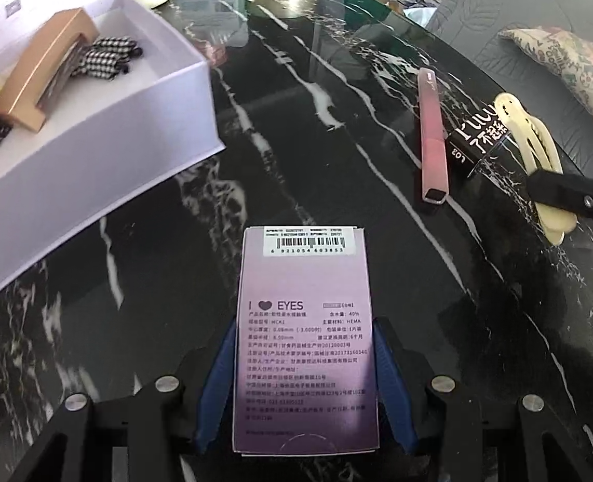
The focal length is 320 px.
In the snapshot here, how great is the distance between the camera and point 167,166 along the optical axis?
0.514 ft

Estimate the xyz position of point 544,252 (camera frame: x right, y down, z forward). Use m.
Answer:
(0.156, 0.007, 0.156)

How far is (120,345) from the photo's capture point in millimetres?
119

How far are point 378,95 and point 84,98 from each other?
0.228 meters

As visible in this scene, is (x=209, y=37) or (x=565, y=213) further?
(x=209, y=37)

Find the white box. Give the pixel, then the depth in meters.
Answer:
(59, 179), 0.114 meters

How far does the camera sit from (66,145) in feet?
0.344

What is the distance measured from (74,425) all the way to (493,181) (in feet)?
0.783

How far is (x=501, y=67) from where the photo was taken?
1.143ft

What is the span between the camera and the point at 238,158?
17.1cm

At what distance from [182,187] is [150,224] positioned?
2.6cm

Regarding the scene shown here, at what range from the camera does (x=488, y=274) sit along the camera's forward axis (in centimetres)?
14.6

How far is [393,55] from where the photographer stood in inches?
9.61

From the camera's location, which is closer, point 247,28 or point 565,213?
point 565,213

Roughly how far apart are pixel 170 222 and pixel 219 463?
11.2 centimetres

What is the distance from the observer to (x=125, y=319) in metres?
0.125

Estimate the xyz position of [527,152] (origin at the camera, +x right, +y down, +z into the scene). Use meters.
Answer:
(0.130, -0.050, 0.140)

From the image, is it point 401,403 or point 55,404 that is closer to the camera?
point 401,403

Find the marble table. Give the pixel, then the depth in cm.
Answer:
(302, 107), 19.5 cm
